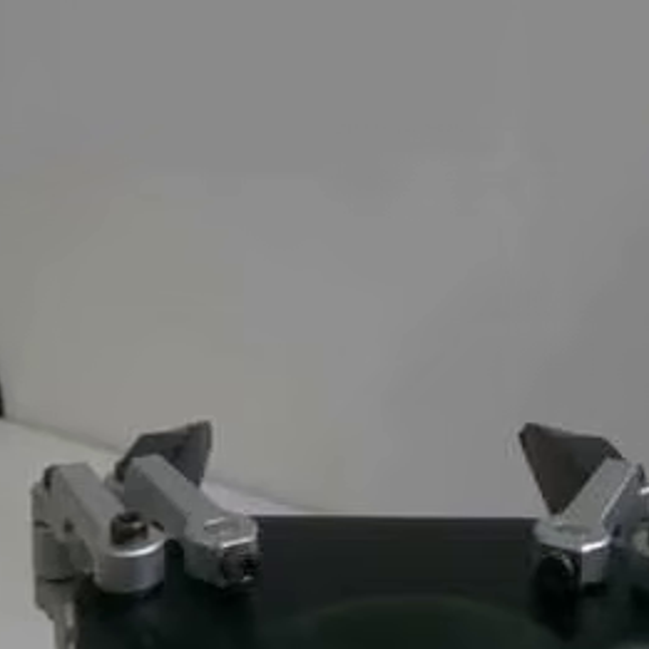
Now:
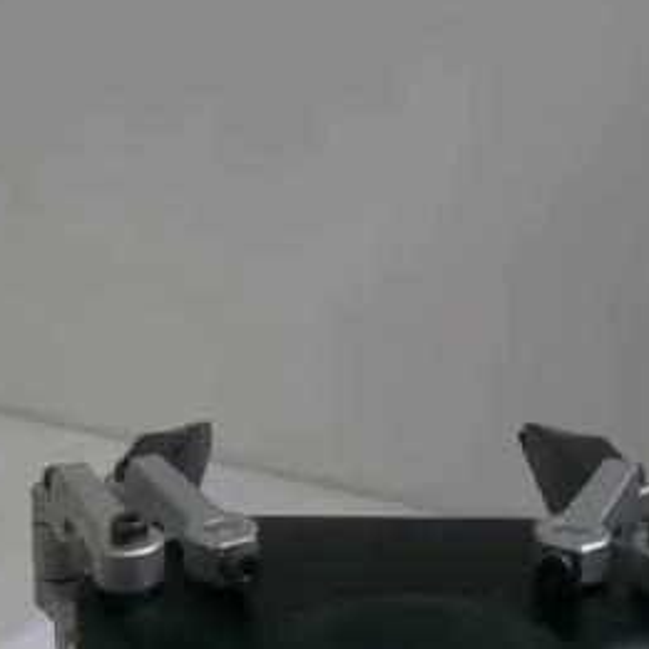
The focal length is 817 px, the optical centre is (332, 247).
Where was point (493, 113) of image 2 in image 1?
[579, 156]
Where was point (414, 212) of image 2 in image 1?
[491, 256]
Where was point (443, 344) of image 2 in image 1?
[517, 393]
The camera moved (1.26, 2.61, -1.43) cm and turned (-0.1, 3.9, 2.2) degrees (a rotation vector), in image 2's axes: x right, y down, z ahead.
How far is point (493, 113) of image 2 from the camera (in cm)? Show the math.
In image 1: (579, 156)
Lens distortion: small
With the camera's turn undone = (579, 156) rotated by (0.1, -3.9, -2.2) degrees = (516, 148)
Disparity in y = 148 - 113 = 35 px
Pixels from centre = 148 - 247 = -99 px
Depth = (focal length * move down - pixels from centre * move ahead) / disparity = (817 * 2.61 - (-99) * (-1.43)) / 35 = (2132.37 - 141.57) / 35 = 1990.8 / 35 = 56.9 cm
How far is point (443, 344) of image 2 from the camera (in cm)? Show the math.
In image 1: (517, 393)
Lens distortion: small
With the camera's turn undone = (517, 393) rotated by (0.1, -3.9, -2.2) degrees = (465, 384)
Disparity in y = 384 - 344 = 40 px
Pixels from centre = 384 - 247 = 137 px
Depth = (focal length * move down - pixels from centre * move ahead) / disparity = (817 * 2.61 - 137 * (-1.43)) / 40 = (2132.37 - (-195.91)) / 40 = 2328.28 / 40 = 58.2 cm
